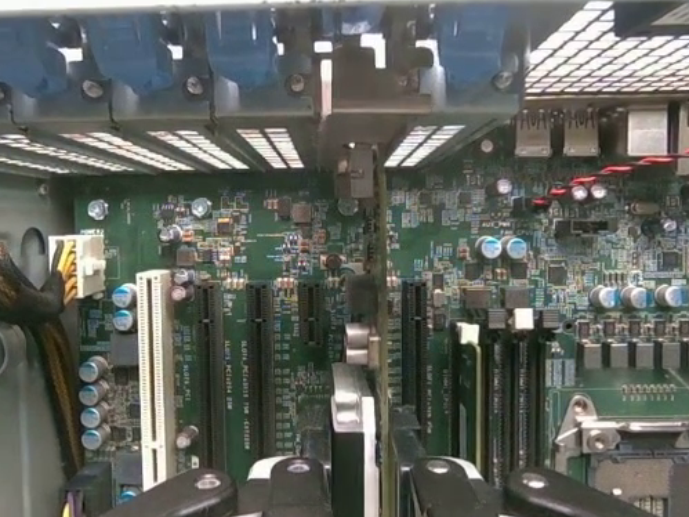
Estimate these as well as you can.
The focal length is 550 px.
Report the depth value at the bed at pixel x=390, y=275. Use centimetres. I can't spot any bed.
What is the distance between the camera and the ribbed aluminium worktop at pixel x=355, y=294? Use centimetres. I can't see the ribbed aluminium worktop here.
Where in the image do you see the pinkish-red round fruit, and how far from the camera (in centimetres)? I don't see the pinkish-red round fruit anywhere in the frame.
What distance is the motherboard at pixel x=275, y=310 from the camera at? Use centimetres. around 21.8 centimeters
